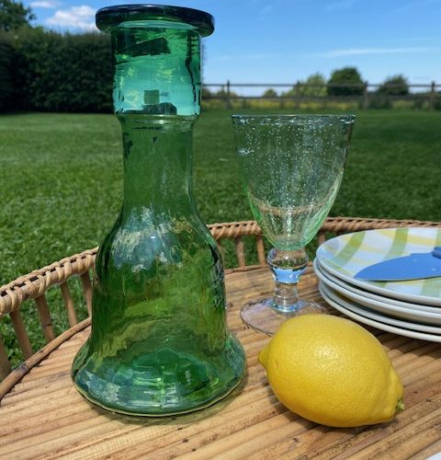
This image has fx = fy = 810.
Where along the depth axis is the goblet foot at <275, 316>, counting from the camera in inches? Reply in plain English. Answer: Seen from the camera, the goblet foot at <275, 316> lies at a depth of 25.1 in.
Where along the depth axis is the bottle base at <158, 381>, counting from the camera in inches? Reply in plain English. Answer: Seen from the camera, the bottle base at <158, 381> lies at a depth of 19.7 in.
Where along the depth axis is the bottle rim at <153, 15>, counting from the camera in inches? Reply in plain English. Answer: Seen from the camera, the bottle rim at <153, 15> lies at a depth of 17.7 in.
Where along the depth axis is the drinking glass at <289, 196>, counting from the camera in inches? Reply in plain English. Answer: Seen from the camera, the drinking glass at <289, 196> lies at a depth of 23.3 in.
